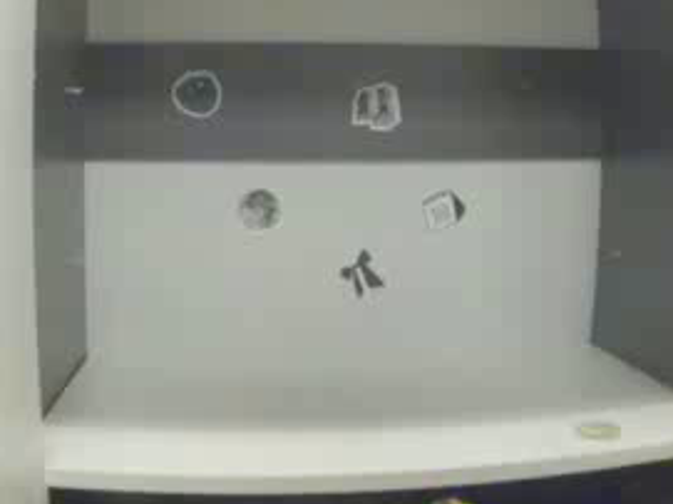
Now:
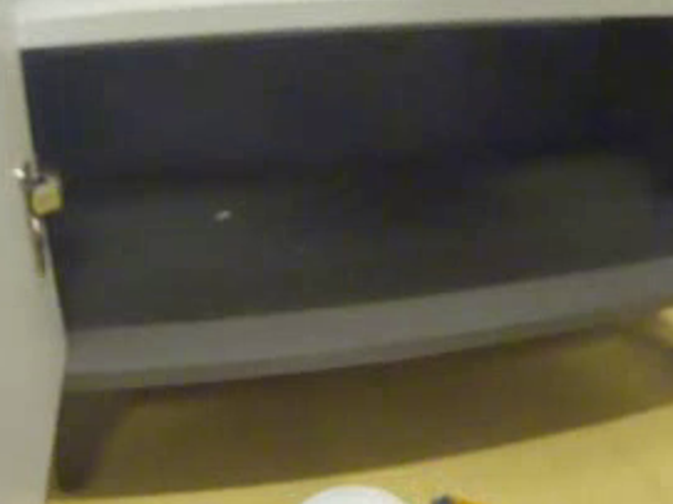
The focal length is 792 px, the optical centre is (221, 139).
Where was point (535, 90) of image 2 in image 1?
hidden
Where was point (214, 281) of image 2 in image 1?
out of view
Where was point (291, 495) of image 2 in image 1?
out of view
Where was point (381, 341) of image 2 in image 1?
out of view
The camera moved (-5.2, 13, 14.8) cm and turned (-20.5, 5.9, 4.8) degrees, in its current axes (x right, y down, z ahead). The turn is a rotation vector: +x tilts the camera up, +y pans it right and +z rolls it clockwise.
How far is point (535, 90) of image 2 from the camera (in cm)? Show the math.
Same point in image 1: hidden, so can't triangulate
Depth: about 69.4 cm
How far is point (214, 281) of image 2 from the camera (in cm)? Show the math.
Same point in image 1: out of view, so can't triangulate
Depth: about 49.6 cm
